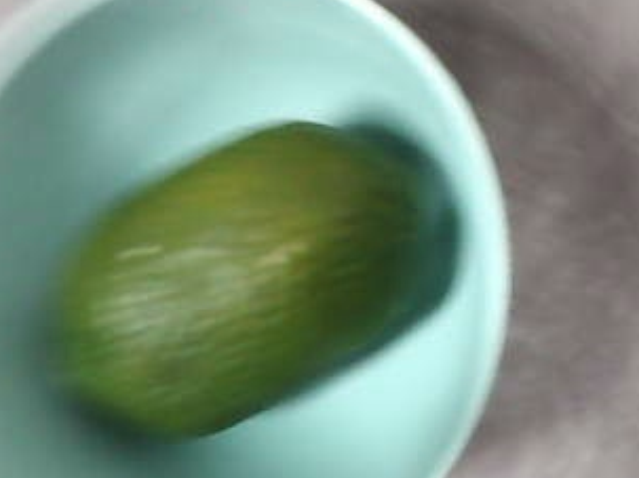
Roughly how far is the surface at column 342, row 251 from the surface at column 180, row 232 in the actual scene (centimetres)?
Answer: 3.1 cm
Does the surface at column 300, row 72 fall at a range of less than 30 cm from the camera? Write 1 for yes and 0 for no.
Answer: 1
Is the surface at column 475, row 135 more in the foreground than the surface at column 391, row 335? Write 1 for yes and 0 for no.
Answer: 1
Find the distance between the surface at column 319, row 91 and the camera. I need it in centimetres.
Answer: 20.9 cm
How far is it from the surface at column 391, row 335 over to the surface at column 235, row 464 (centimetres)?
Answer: 4.5 cm
